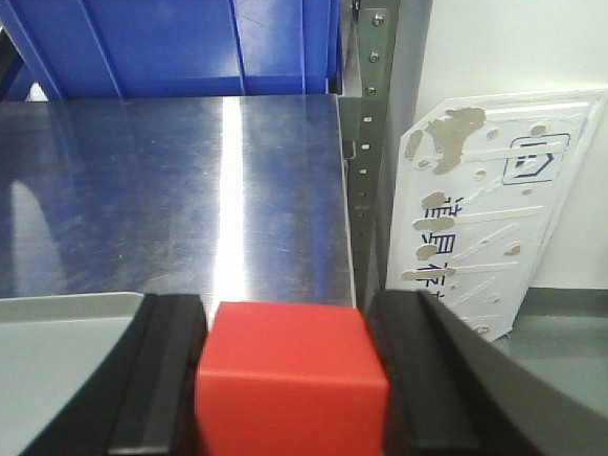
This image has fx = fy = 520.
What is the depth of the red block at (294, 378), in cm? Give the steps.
True size ≈ 3.2 cm
Endpoints: (196, 378), (386, 378)
Size in pixels = 386 − 196 = 190 px
Depth = focal length × true size ÷ size in pixels = 520 × 3.2 ÷ 190 = 8.8 cm
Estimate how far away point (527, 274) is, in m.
1.078
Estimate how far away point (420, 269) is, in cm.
104.2
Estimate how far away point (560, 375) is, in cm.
117.3
